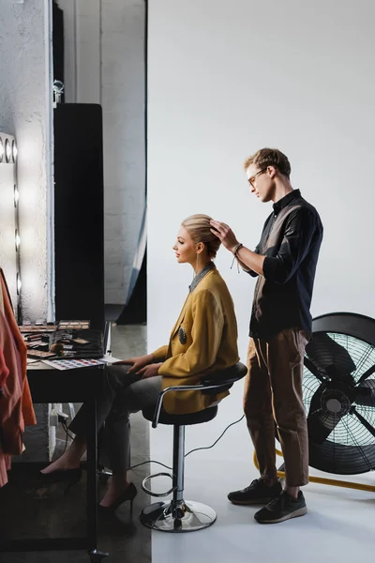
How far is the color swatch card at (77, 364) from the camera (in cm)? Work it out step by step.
Edges: (42, 362), (105, 362)
Actual size: about 23.8 cm
Apparent size = 105 - 42 = 63 px
Focal length: about 780 px
Distance = focal length * actual size / apparent size = 780 * 23.8 / 63 = 294.7 cm
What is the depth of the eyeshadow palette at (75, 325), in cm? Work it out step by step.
Edges: (57, 325), (90, 325)
Actual size: about 15.2 cm
Apparent size = 90 - 57 = 33 px
Distance = focal length * actual size / apparent size = 780 * 15.2 / 33 = 359.3 cm
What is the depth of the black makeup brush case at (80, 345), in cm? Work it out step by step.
Edges: (49, 341), (104, 341)
Actual size: about 23.1 cm
Apparent size = 104 - 49 = 55 px
Distance = focal length * actual size / apparent size = 780 * 23.1 / 55 = 327.6 cm
